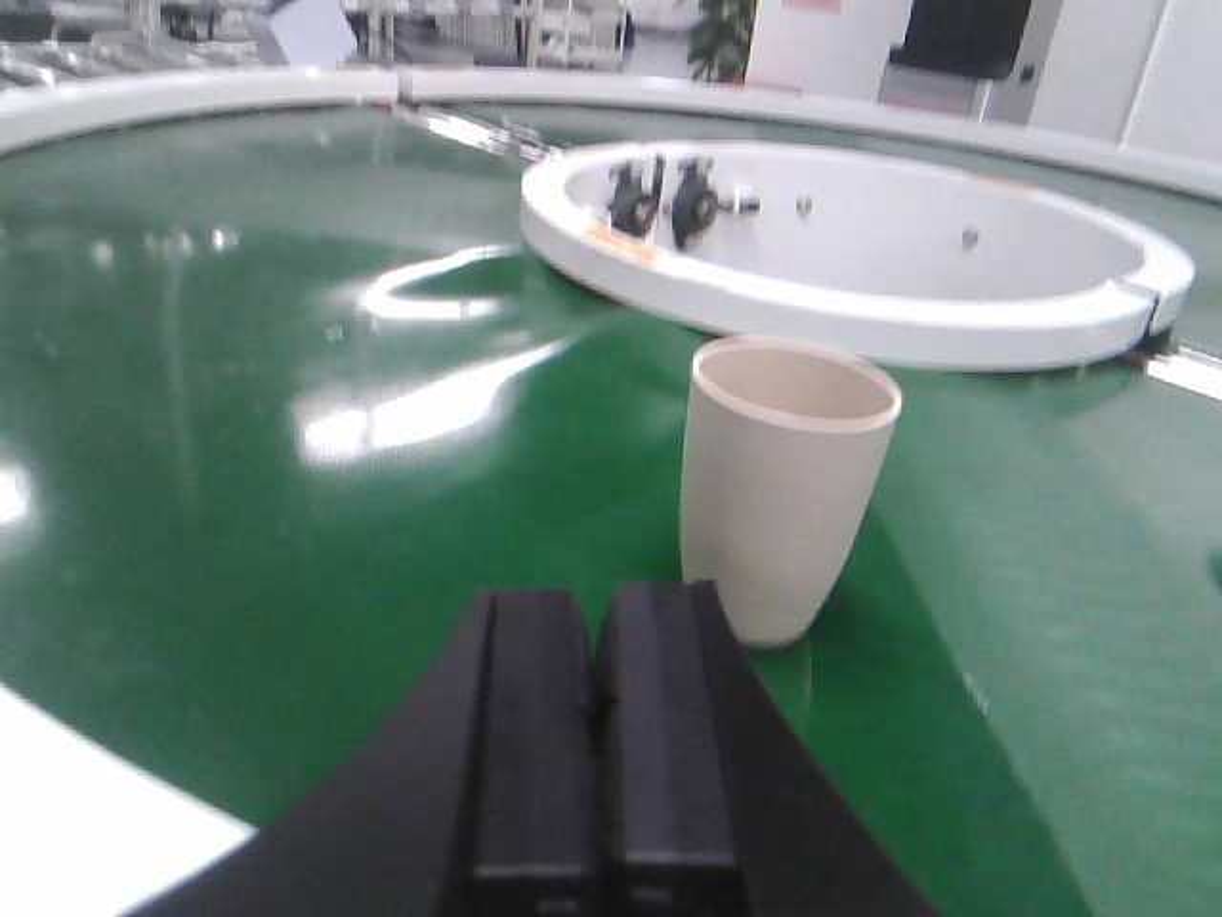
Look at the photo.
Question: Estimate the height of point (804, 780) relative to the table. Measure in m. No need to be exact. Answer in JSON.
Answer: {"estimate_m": 0.17}

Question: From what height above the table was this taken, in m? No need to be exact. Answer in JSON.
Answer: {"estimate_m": 0.24}

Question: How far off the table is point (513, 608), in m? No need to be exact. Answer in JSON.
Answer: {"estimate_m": 0.17}

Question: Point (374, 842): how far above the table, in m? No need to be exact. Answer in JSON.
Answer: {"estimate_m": 0.17}

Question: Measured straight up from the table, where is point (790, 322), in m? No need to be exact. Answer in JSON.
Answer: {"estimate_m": 0.02}

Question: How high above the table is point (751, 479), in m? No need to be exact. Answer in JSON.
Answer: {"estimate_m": 0.08}

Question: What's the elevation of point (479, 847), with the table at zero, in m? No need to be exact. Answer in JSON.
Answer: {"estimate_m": 0.17}

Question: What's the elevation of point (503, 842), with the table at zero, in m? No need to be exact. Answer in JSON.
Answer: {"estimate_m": 0.17}

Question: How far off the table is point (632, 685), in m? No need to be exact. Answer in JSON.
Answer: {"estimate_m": 0.17}

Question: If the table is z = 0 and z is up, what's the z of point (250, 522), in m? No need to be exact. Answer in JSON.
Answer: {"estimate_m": 0.00}

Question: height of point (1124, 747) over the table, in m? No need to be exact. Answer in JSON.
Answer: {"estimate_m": 0.00}

